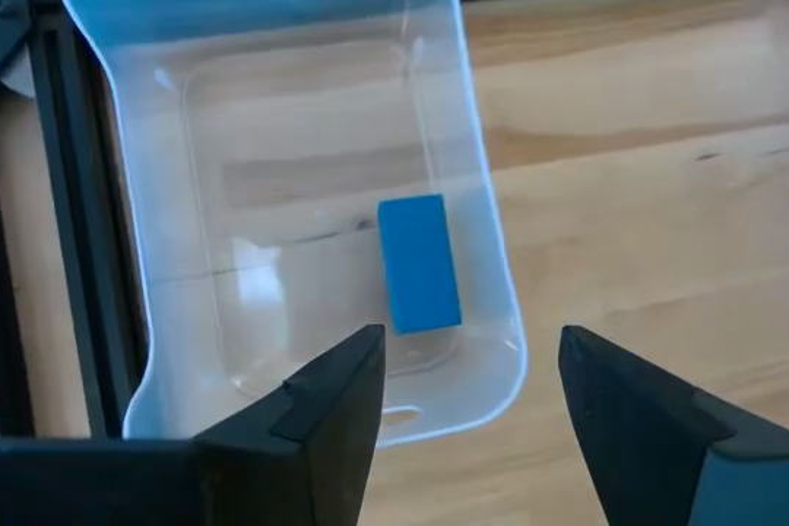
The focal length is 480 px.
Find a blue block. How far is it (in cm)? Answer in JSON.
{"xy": [417, 263], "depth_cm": 21.7}
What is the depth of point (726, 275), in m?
0.267
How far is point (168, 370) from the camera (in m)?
0.229
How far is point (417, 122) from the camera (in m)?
0.252
